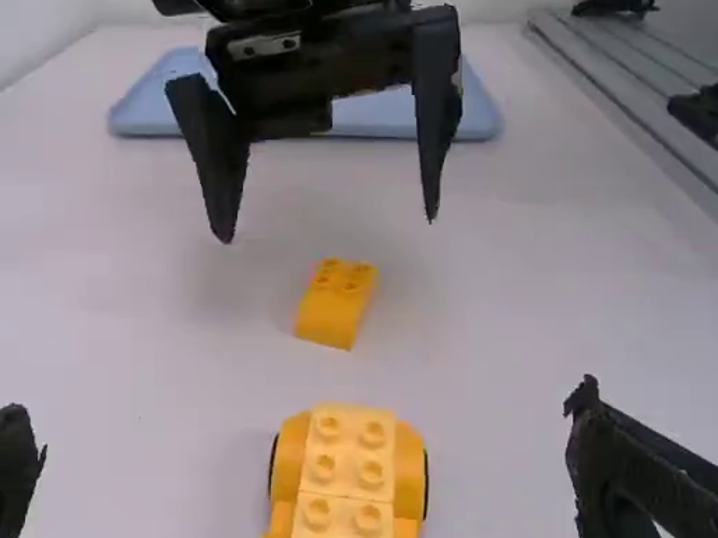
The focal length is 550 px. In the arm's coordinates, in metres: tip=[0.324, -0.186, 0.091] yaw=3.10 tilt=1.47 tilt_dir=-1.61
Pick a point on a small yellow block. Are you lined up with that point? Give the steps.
Small yellow block: pixel (333, 302)
Where the gripper would land if lowered vertically: below the picture
Gap right in the picture: about 0.009 m
Gap up in the picture: about 0.164 m
Picture right, in the arm's axes = (cos(yaw), sin(yaw)) = (cos(3.10), sin(3.10)) = (-0.999, 0.042)
Picture up, in the arm's axes = (-sin(yaw), cos(yaw)) = (-0.042, -0.999)
Move = gap right * picture right + gap up * picture up = 0.009 * (-0.999, 0.042) + 0.164 * (-0.042, -0.999) = (-0.016, -0.163) m
Target = tip + move = (0.324, -0.186) + (-0.016, -0.163) = (0.308, -0.349) m
Distance to move = sqrt((-0.016)^2 + (-0.163)^2) = 0.164 m
Lined up (within 0.02 m)? 0.164 >= 0.02, so no
